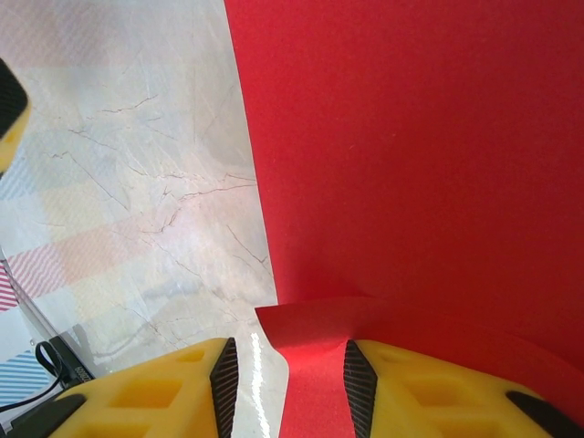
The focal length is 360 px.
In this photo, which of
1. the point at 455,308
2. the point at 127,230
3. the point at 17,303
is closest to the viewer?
the point at 455,308

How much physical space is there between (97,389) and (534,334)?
79 mm

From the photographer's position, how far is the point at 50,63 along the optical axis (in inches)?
6.36

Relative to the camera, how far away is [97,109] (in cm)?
14.5

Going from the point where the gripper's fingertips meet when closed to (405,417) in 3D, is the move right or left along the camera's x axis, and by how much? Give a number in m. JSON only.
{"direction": "right", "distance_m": 0.017}

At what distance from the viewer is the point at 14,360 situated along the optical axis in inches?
22.94

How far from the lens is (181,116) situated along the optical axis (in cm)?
10.9

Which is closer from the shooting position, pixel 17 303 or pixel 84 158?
pixel 84 158

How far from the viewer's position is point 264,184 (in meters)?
0.09

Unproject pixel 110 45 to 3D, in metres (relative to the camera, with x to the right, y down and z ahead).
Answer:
(-0.061, -0.060, 0.122)

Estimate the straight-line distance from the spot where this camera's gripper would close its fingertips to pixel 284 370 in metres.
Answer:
0.03

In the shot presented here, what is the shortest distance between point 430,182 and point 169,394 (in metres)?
0.07

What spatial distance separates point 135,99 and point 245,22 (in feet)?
0.20

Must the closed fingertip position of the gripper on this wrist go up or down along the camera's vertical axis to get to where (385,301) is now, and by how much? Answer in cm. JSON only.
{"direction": "up", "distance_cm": 1.7}

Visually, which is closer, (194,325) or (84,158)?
(194,325)

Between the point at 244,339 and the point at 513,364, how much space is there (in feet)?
0.29

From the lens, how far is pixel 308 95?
76 mm

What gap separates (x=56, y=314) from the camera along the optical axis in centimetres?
37.4

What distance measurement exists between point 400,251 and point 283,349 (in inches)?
1.81

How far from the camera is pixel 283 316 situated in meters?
0.09

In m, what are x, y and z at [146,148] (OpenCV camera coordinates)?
(-0.051, -0.026, 0.129)

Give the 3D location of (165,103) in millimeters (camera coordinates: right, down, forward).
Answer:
(-38, -37, 112)

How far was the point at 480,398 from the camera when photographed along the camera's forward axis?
6.1cm

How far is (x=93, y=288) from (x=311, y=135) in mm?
221

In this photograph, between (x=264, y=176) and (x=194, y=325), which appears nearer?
(x=264, y=176)

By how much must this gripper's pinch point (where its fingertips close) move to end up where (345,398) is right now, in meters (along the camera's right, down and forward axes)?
(0.014, 0.013, 0.004)

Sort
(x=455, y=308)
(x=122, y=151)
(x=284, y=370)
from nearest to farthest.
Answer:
(x=455, y=308) < (x=284, y=370) < (x=122, y=151)
